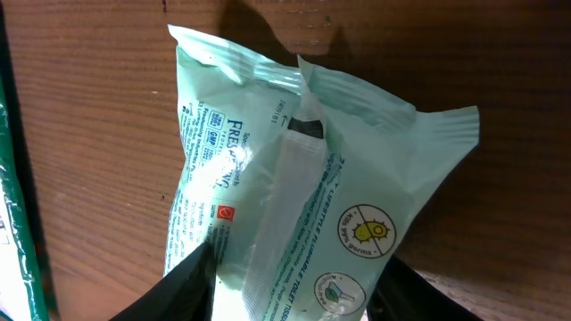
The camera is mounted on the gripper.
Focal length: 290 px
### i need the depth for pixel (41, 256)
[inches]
Roughly 7.2 in.

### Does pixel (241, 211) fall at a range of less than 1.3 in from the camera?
no

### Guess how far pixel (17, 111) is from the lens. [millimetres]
151 mm, roughly.

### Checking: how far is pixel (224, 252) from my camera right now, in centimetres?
Close to 8.3 cm.

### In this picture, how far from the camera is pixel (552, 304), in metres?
About 0.079 m from the camera.

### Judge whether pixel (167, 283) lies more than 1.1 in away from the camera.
yes

